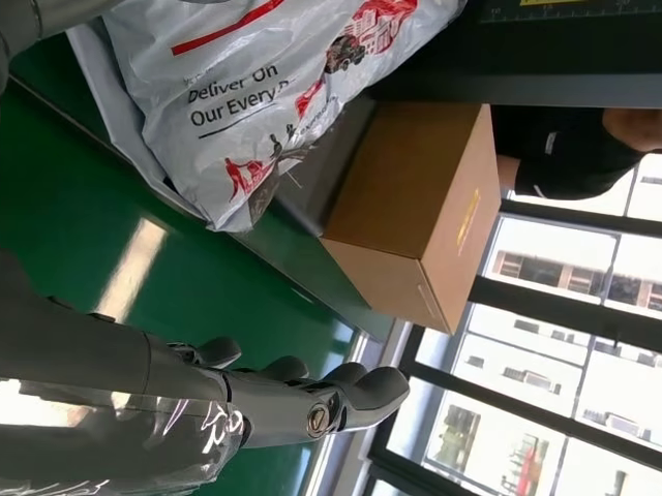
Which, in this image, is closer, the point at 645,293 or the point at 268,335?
the point at 268,335

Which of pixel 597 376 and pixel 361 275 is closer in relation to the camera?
pixel 361 275

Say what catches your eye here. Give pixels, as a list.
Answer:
- package [266,84]

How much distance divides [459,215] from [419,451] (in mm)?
2361

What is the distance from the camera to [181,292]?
364mm

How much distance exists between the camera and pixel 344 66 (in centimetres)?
28.3

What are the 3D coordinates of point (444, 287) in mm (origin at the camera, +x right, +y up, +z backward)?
(124, -44, -505)

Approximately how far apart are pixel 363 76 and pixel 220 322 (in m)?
0.249

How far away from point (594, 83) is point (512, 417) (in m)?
2.482

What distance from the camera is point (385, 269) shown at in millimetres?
478

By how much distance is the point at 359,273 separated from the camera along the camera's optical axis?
52.3 centimetres

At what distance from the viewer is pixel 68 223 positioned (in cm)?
27.2

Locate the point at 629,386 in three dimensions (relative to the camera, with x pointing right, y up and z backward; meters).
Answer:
(1.494, -0.702, -2.362)

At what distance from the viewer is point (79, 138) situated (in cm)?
26.0

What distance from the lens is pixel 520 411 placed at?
7.968ft

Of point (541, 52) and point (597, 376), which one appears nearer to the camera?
point (541, 52)

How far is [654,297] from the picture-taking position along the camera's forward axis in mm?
2564
